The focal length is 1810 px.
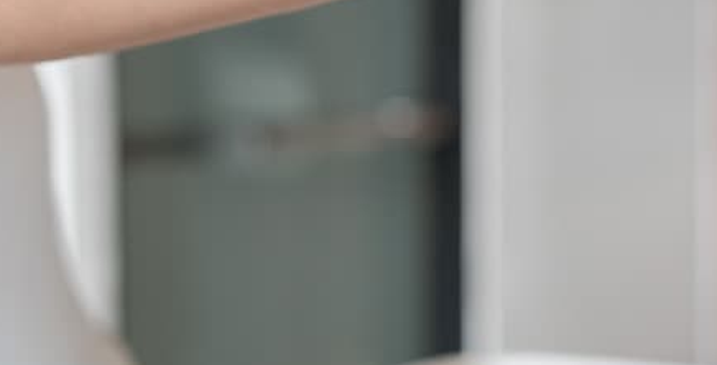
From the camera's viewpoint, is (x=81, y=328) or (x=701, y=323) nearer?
(x=81, y=328)

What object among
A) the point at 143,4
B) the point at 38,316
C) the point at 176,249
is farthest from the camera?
the point at 176,249

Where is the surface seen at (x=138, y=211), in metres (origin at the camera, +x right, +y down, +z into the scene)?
(-0.24, 0.03, 2.00)

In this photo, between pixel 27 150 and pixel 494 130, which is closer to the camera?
pixel 27 150

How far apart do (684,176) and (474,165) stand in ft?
0.94

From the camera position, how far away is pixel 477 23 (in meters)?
2.37

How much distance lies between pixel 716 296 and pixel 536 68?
0.39 m

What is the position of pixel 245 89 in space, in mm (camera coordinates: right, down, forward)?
(-132, -109, 2148)

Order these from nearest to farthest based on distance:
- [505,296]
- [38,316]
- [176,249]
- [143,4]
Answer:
[143,4]
[38,316]
[176,249]
[505,296]

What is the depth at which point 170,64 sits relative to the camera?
202 centimetres

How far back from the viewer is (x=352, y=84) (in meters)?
2.33

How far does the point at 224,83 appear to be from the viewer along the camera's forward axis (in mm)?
2109

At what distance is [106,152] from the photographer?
184cm

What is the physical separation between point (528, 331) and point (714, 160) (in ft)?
1.17

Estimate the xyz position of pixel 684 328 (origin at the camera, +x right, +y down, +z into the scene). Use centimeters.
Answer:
(45, 20, 246)

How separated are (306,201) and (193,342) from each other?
27cm

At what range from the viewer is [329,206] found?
7.53 ft

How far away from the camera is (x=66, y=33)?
1.49 feet

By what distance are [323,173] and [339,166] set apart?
0.14 feet

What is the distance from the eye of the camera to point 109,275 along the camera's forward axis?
1846 millimetres

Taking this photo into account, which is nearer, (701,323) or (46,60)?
(46,60)

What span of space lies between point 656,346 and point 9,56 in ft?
6.93

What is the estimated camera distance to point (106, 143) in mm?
1840
